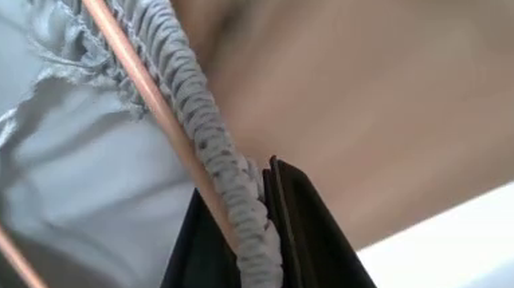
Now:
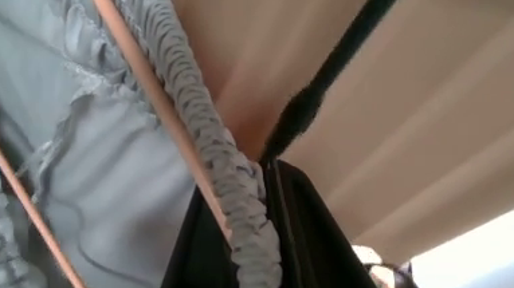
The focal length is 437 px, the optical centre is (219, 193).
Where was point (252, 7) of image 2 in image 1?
out of view
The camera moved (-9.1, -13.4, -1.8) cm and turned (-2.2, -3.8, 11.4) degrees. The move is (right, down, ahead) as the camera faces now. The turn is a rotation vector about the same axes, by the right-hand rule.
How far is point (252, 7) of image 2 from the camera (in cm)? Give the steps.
Match in image 1: out of view, so can't triangulate
Estimated depth ≈ 69.6 cm
